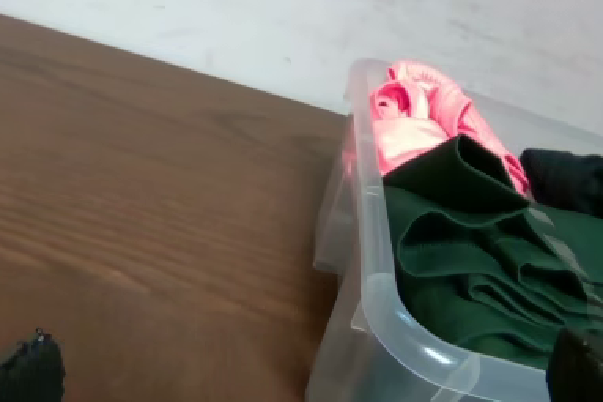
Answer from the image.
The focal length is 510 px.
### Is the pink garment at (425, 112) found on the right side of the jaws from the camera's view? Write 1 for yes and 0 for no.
1

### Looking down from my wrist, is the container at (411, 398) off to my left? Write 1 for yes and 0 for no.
0

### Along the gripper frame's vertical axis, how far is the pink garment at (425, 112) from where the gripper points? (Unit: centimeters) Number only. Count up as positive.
-4

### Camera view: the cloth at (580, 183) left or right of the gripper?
right

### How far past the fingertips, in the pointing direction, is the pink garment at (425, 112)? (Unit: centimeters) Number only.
26

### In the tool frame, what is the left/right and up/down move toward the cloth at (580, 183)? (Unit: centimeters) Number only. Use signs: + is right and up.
(18, -7)

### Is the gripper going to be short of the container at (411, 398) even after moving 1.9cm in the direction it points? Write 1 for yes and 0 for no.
1

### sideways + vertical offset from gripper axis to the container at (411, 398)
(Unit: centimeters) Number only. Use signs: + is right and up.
(4, -7)

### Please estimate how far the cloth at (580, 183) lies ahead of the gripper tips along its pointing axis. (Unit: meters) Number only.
0.22

